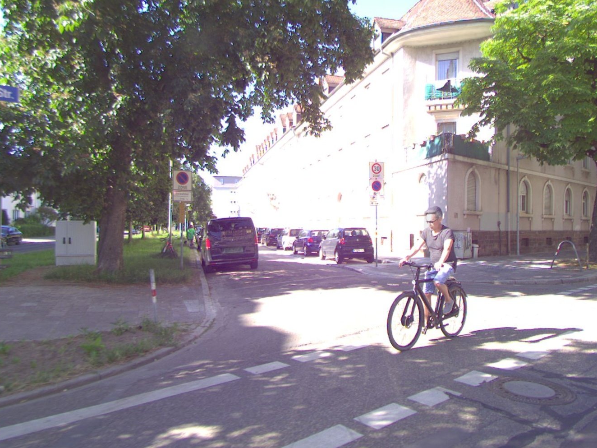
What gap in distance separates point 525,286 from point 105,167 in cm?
1110

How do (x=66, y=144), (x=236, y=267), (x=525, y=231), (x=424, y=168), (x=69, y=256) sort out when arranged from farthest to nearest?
(x=525, y=231), (x=424, y=168), (x=236, y=267), (x=69, y=256), (x=66, y=144)

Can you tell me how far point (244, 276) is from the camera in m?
13.4

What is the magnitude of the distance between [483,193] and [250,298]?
13.8 metres

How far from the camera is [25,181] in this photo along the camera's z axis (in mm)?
10163

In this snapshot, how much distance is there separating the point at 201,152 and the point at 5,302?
6.57 meters

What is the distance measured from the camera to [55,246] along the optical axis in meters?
13.9

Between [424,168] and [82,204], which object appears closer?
[82,204]

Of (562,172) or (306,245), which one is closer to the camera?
(306,245)

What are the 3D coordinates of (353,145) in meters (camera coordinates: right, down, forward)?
(3.56, -4.82, 28.86)

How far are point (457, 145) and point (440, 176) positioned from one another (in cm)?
144

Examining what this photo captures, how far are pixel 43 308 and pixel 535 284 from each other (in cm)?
1182

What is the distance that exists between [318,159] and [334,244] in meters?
18.5

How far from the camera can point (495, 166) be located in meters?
20.4

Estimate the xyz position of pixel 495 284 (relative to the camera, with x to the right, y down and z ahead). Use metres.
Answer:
(5.26, 1.57, 11.98)

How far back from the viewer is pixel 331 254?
19.8m

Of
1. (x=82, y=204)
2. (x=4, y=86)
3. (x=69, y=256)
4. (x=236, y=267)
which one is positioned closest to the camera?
(x=4, y=86)

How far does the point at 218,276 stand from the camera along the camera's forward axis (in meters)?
14.1

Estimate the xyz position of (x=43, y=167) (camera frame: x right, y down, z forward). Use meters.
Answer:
(-5.64, -1.20, 9.88)

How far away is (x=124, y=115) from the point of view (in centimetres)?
1107

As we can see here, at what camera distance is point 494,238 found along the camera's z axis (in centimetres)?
2038

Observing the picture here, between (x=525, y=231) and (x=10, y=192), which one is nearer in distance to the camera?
(x=10, y=192)

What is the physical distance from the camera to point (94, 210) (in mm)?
10985
